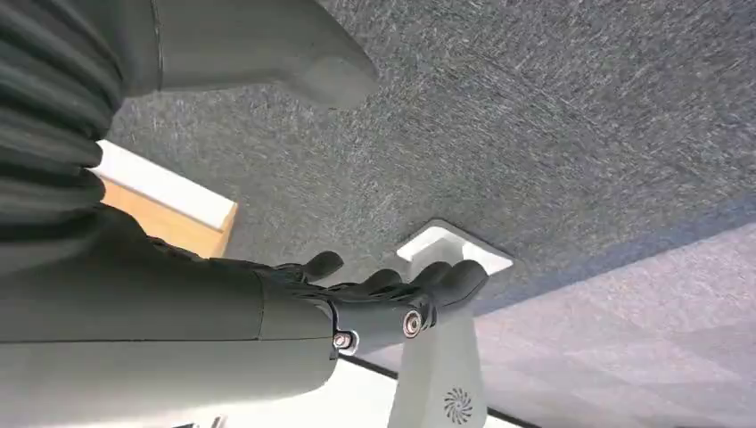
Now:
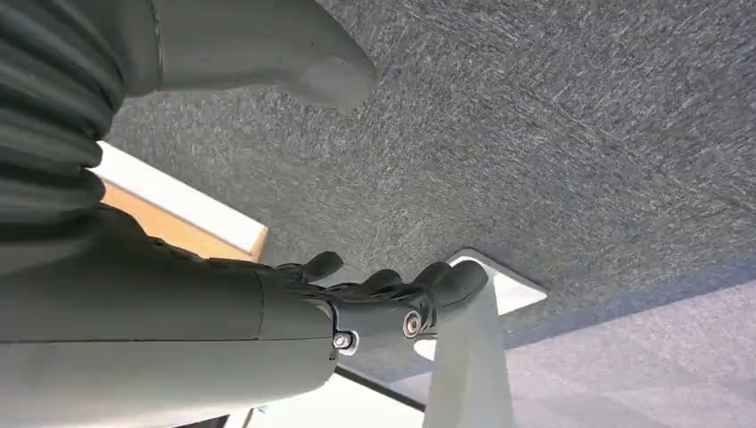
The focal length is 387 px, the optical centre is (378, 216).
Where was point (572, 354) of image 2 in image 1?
[537, 318]
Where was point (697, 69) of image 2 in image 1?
[649, 39]
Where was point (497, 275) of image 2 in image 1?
[465, 245]
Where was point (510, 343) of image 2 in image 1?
[479, 311]
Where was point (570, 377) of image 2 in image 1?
[535, 340]
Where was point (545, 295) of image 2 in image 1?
[511, 262]
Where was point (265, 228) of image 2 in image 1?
[234, 205]
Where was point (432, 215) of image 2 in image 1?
[402, 186]
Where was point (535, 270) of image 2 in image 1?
[501, 238]
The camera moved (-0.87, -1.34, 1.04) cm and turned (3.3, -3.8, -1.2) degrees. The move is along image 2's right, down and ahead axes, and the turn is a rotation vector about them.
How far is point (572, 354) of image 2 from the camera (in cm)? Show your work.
In image 1: (537, 318)
Lens distortion: small
Without the rotation = (537, 318) rotated by (-3.3, 3.8, 1.2) degrees = (569, 350)
Disparity in y = 350 - 354 = -4 px, too small to triangulate
Estimated depth ≈ 128.0 cm
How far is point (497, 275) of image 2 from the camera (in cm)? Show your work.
In image 1: (465, 245)
Lens distortion: small
Without the rotation = (465, 245) rotated by (-3.3, 3.8, 1.2) degrees = (492, 270)
Disparity in x = 492 - 497 = -5 px, too small to triangulate
Estimated depth ≈ 106.6 cm
